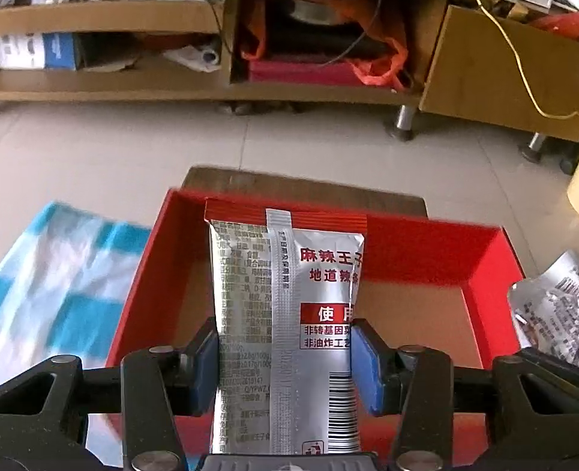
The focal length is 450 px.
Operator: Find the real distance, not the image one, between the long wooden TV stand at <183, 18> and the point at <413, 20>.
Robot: 51.3 cm
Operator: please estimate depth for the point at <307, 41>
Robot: 83.3 cm
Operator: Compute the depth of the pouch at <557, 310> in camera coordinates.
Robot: 15.4 cm
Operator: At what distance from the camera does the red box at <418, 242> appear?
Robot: 36.4 cm
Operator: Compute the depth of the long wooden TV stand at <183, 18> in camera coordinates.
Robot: 71.2 cm
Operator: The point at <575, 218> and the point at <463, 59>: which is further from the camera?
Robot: the point at <575, 218>
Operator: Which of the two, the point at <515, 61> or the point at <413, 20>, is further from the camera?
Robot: the point at <413, 20>
